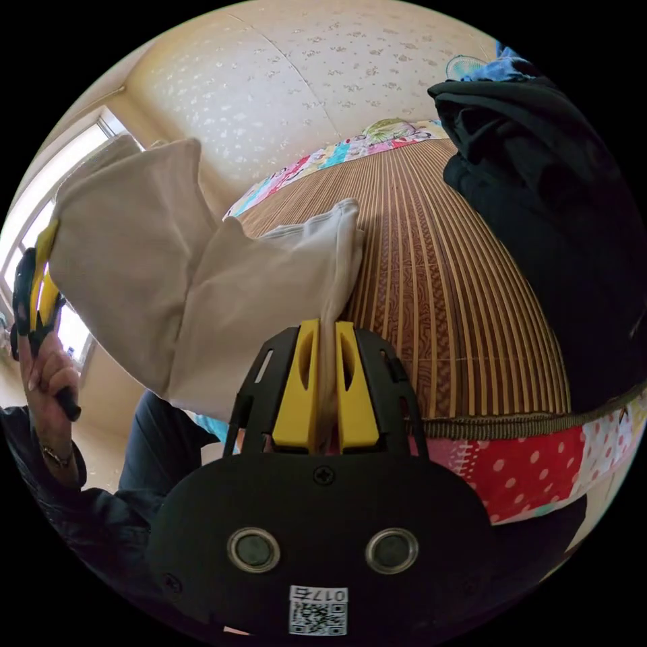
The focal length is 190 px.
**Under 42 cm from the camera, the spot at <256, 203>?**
No

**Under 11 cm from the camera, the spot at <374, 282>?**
No

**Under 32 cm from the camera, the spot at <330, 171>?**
No

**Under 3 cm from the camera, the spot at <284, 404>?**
No

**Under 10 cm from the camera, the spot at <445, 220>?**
No

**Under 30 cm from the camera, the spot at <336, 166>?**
No

